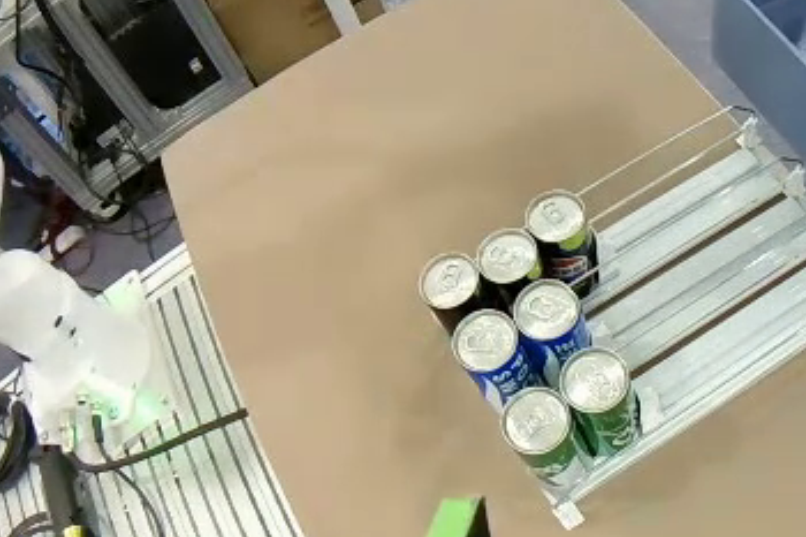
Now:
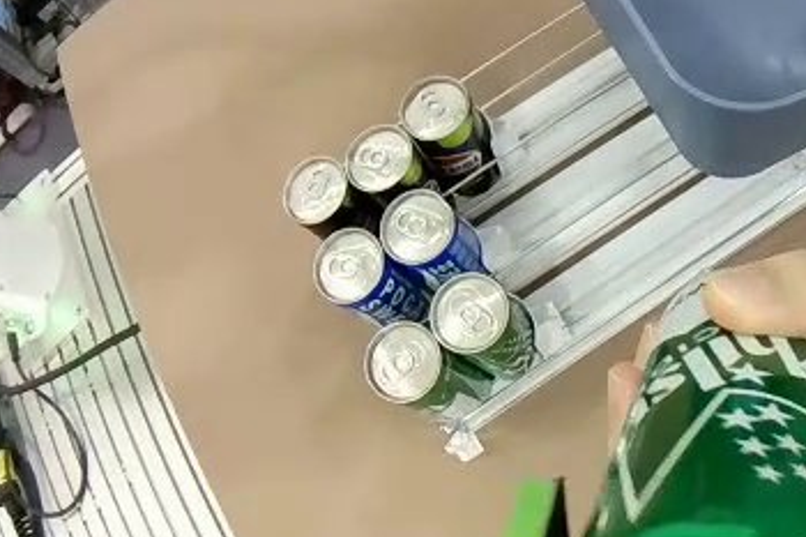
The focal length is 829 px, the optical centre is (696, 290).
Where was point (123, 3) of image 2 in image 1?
[221, 121]
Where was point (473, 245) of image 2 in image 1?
[587, 332]
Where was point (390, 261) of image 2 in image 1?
[522, 338]
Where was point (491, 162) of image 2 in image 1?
[594, 269]
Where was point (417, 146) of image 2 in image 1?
[540, 247]
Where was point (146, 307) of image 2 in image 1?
[254, 391]
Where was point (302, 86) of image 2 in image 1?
[410, 203]
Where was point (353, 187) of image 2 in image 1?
[484, 279]
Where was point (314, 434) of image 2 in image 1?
[422, 507]
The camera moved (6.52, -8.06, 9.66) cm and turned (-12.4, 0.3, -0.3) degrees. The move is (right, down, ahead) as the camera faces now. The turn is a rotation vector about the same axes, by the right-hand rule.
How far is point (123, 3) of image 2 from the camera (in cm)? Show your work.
Match in image 1: (221, 121)
Lens distortion: too large to triangulate
Estimated depth ≈ 74.4 cm
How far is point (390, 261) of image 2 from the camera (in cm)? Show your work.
Match in image 1: (522, 338)
Lens distortion: too large to triangulate
Estimated depth ≈ 52.6 cm
